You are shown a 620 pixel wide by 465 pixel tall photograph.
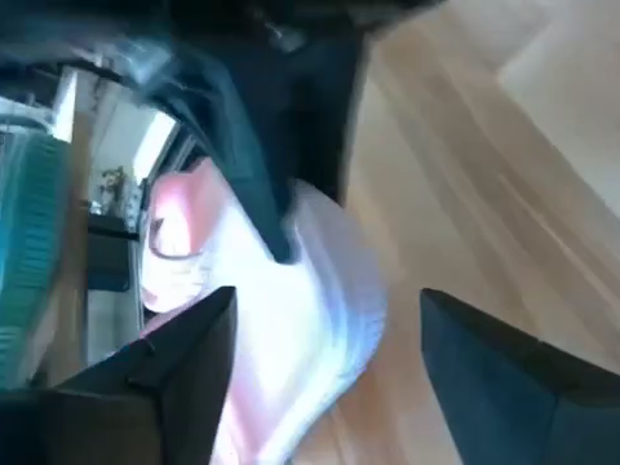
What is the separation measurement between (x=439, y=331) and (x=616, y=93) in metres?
0.130

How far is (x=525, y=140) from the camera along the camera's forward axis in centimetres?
18.2

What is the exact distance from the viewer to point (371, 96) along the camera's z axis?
0.263 meters

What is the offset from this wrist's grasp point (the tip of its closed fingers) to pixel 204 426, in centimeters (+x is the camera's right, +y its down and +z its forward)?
(-2.6, 1.6, -3.3)

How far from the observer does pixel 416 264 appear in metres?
0.214

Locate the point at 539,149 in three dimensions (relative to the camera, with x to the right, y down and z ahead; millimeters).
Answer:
(95, -35, 176)

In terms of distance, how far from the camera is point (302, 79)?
13.6 centimetres

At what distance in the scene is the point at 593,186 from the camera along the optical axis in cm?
15.8

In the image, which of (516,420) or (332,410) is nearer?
(516,420)

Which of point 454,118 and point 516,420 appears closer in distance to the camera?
point 516,420

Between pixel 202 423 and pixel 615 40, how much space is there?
193mm

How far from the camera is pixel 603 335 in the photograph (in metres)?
0.147

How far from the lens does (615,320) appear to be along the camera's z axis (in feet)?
0.477

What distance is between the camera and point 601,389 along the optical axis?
0.060 metres

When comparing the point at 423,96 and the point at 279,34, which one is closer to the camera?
the point at 279,34

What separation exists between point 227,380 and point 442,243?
141 millimetres

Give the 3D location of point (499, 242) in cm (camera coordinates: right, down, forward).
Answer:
(8.2, 0.4, 18.2)

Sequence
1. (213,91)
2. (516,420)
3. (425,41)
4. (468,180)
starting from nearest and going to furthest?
(516,420) < (213,91) < (468,180) < (425,41)

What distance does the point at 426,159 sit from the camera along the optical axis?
8.69 inches

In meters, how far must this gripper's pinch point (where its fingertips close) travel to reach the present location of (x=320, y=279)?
0.023

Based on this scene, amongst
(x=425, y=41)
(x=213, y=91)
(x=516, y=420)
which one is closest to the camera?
(x=516, y=420)

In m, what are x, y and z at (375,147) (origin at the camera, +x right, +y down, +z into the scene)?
(0.039, -0.051, 0.253)

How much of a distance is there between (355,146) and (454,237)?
9.6 cm

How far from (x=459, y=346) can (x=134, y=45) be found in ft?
0.335

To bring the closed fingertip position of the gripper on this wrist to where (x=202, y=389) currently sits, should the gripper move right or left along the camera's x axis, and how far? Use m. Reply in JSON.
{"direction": "left", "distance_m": 0.026}

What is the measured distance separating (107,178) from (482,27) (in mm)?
4585

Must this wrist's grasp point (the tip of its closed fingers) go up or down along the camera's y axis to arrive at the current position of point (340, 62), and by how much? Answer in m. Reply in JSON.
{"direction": "up", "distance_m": 0.074}
